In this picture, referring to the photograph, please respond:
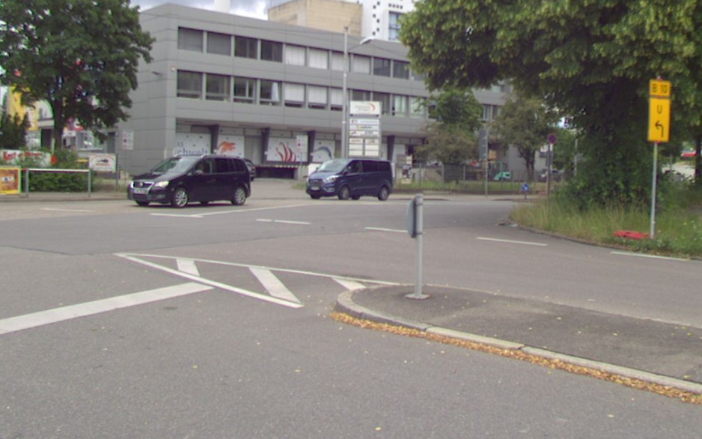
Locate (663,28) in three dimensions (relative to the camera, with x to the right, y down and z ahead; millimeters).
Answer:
(6644, -3959, 15636)

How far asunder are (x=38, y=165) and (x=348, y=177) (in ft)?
43.6

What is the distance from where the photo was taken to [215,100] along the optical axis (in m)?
59.7

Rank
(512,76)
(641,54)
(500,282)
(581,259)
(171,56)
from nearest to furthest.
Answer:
(500,282) → (581,259) → (641,54) → (512,76) → (171,56)

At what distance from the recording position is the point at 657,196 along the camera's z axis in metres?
19.5

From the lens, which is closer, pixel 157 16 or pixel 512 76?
pixel 512 76

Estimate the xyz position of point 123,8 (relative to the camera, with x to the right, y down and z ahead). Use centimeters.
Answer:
(-959, -862, 3082)

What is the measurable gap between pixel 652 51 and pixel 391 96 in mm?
53720

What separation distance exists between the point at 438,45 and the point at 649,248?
301 inches

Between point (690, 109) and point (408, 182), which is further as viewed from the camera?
point (408, 182)

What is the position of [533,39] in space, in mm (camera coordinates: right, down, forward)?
(4818, -4587, 19321)

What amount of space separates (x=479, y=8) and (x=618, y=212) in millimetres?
5982

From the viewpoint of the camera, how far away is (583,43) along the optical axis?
17.2 meters

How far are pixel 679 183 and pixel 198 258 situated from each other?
12931mm

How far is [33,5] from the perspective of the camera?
29091 mm

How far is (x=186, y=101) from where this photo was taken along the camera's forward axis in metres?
55.1

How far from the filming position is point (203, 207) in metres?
24.7

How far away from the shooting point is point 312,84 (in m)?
62.6

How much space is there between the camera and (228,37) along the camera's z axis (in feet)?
187

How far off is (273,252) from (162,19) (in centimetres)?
4596

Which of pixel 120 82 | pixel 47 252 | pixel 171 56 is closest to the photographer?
pixel 47 252

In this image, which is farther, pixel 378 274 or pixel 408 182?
pixel 408 182

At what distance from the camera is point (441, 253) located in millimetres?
13229
